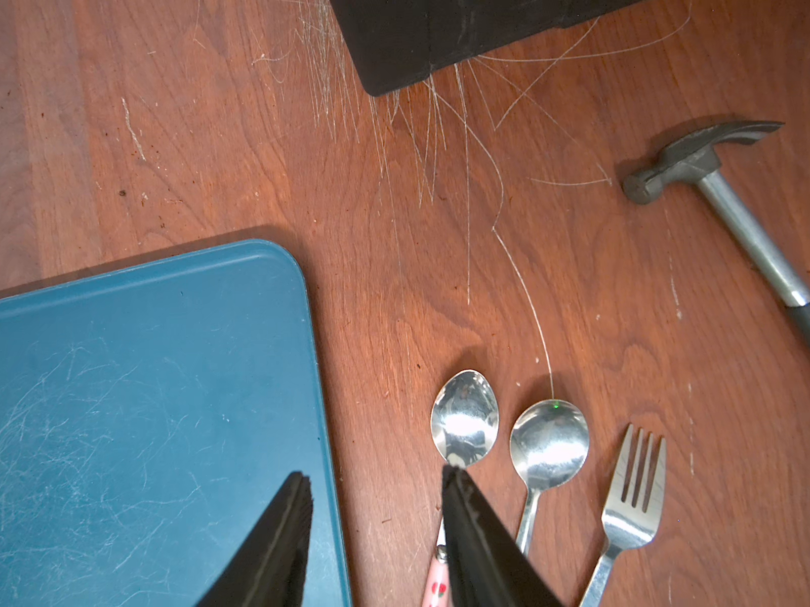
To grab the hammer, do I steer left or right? Right.
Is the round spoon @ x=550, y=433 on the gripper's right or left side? Right.
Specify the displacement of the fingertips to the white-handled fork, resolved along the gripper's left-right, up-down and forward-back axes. 12.4 cm to the right; 7.1 cm down; 4.6 cm forward.
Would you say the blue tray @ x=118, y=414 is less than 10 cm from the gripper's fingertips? No.
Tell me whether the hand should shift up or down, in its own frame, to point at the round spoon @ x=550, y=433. Down.
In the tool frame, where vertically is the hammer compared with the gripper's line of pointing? 6.8 cm up.
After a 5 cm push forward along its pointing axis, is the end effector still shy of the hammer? Yes.
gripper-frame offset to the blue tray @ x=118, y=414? 18.0 cm to the left; 8.2 cm down; 11.1 cm forward.
